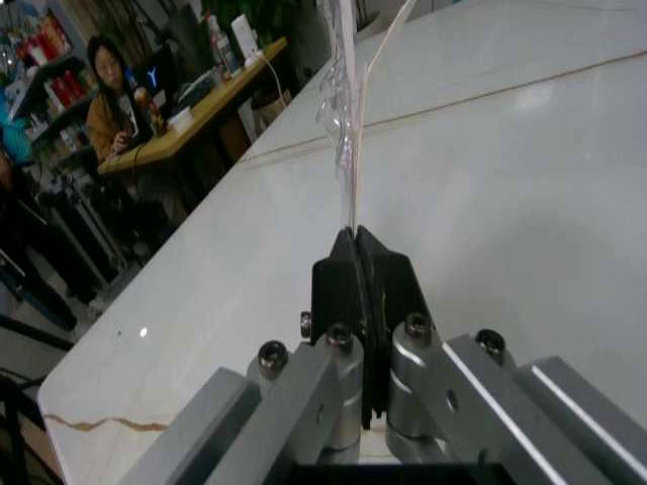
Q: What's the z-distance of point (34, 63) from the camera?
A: 219.1 cm
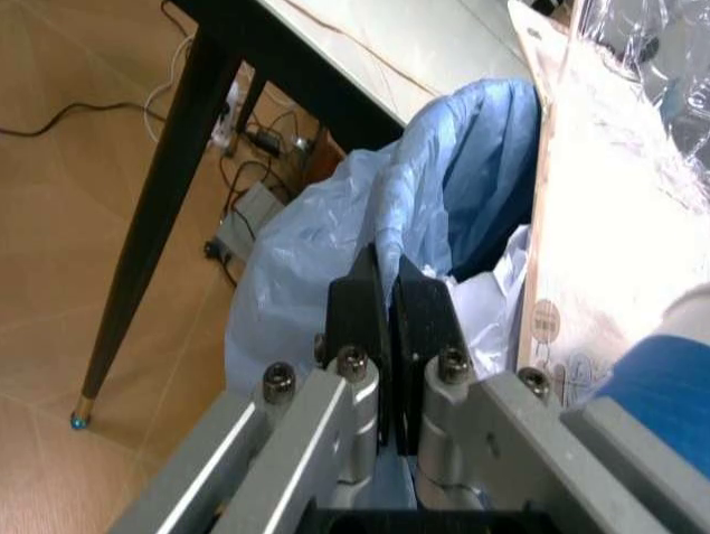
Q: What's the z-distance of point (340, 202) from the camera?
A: 15.9 cm
